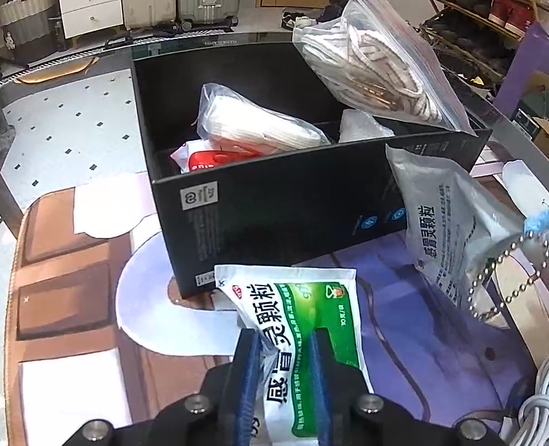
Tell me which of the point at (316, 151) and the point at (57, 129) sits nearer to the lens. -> the point at (316, 151)
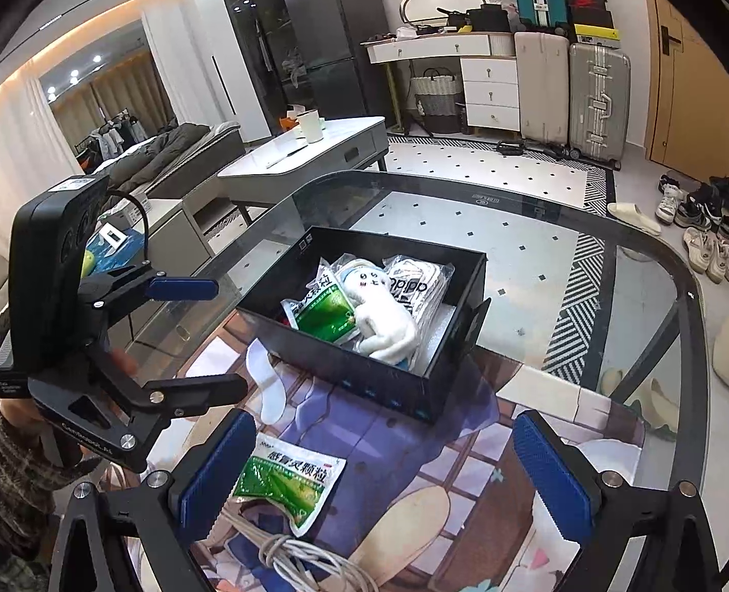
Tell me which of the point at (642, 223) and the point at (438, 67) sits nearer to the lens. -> the point at (642, 223)
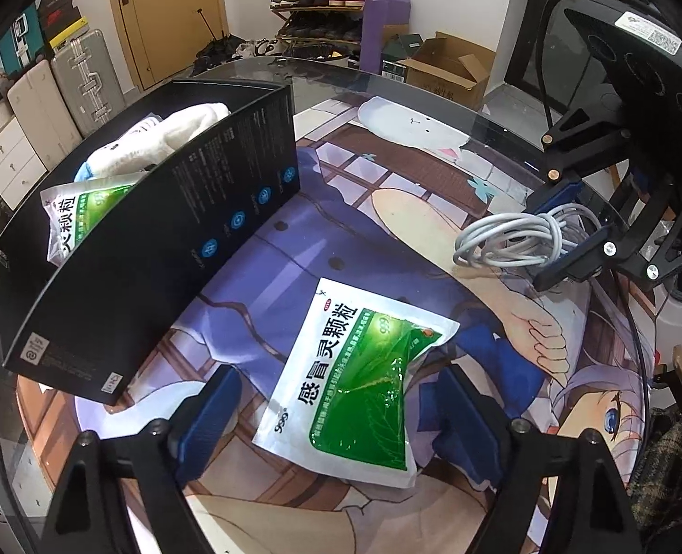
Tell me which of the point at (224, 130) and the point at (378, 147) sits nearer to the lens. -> the point at (224, 130)
